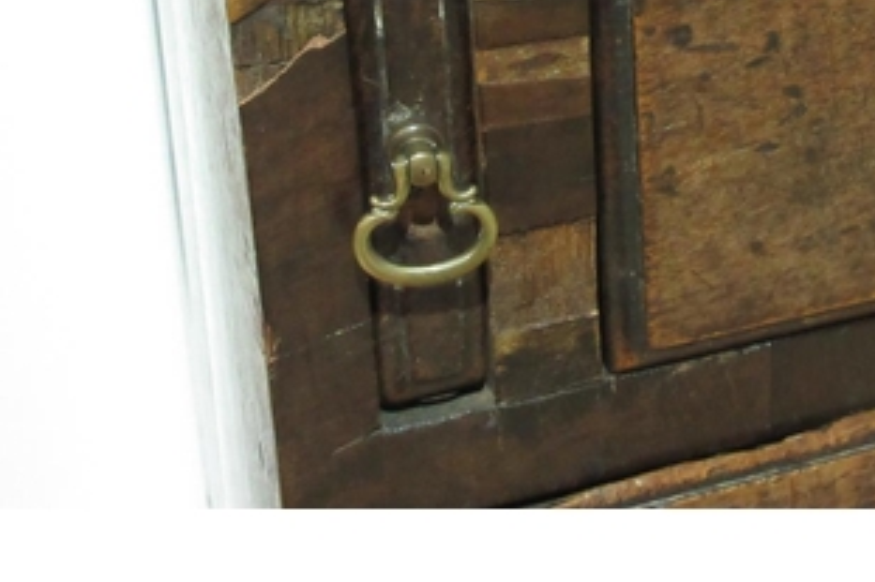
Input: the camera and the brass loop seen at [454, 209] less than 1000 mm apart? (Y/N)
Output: Y.
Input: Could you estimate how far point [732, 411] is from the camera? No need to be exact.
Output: Approximately 620 mm.
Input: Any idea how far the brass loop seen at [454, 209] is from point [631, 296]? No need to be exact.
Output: Approximately 55 mm.
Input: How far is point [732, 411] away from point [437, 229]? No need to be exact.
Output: Approximately 100 mm.
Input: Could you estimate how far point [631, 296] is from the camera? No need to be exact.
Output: Approximately 591 mm.
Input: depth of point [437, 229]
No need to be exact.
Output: Approximately 579 mm.
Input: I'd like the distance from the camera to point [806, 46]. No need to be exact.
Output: Approximately 580 mm.
